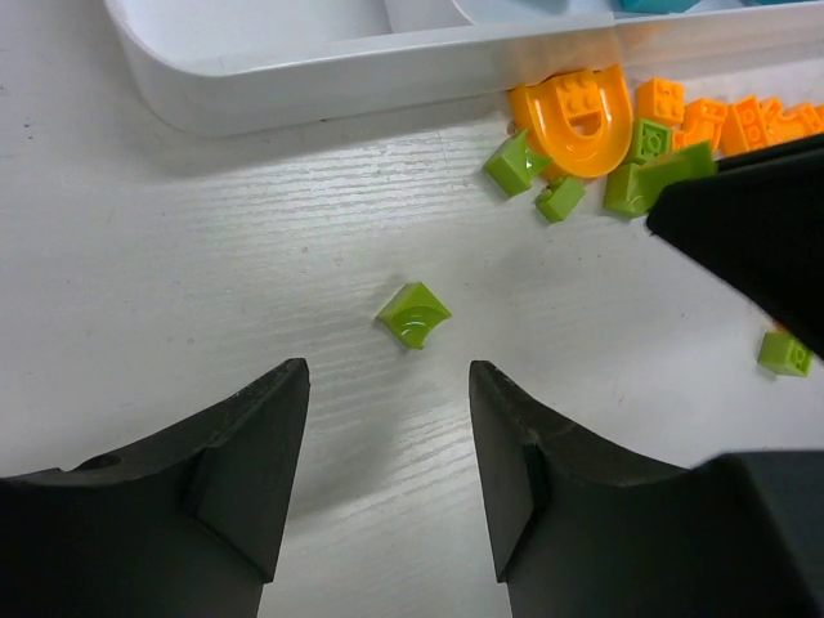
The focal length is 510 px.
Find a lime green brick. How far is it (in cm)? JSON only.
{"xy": [561, 196], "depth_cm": 18.5}
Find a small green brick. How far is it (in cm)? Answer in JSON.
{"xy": [410, 316], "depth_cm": 16.1}
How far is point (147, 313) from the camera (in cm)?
14.3
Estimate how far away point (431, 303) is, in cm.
16.3
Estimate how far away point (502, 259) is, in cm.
18.4
